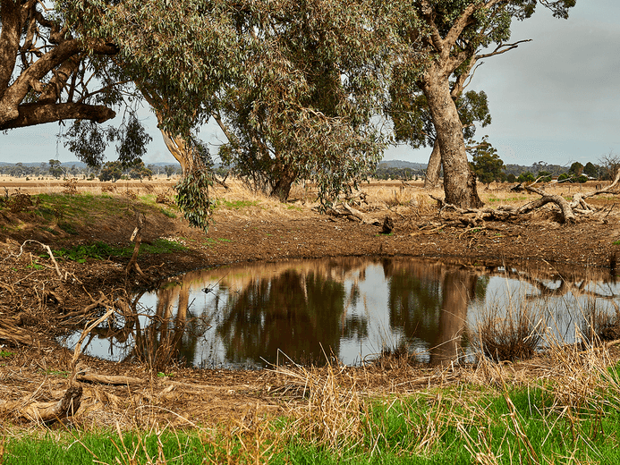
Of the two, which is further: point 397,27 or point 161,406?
point 397,27

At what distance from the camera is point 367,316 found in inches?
490

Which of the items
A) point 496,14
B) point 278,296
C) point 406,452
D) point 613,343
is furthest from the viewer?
point 496,14

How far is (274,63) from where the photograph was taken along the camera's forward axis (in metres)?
11.1

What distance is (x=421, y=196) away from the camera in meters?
29.0

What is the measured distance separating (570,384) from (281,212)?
69.1 feet

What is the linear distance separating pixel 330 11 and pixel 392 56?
2.61 metres

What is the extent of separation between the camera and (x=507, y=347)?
8862 millimetres

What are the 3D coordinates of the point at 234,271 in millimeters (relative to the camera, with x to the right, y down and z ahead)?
(-2003, 1010, 17503)

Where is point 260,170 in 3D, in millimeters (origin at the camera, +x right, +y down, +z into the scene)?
(-1180, -1495, 15549)

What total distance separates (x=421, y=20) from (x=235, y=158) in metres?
9.59

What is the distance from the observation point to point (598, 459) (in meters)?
4.32

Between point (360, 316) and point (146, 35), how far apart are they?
6320 mm

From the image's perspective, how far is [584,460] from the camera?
4284 millimetres

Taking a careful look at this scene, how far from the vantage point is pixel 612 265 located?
16.7m

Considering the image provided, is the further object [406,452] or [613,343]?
[613,343]

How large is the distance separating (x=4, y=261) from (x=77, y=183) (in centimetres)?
1895

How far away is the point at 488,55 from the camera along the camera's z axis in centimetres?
2717

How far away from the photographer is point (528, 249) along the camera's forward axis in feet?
64.0

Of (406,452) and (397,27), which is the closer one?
(406,452)

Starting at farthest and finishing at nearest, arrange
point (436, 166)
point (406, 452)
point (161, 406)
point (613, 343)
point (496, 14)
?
point (436, 166)
point (496, 14)
point (613, 343)
point (161, 406)
point (406, 452)

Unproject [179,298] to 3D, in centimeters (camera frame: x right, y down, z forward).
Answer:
(-278, 138, 1402)

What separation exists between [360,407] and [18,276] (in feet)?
30.6
